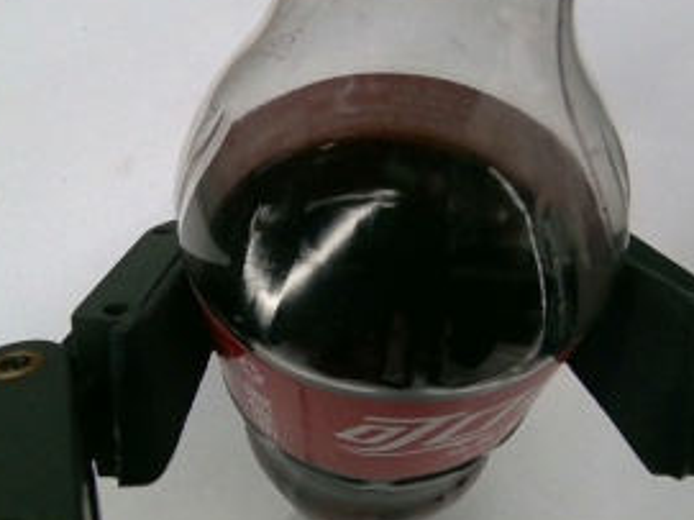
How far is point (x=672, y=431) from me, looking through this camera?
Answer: 8.0 centimeters
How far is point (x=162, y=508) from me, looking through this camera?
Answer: 18.2 centimeters
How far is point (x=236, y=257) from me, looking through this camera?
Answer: 7.5 centimeters
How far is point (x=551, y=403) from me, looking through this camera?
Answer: 20.6 centimeters
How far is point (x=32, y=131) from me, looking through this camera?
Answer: 27.4 centimeters
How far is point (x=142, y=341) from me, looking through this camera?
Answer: 7.4 centimeters
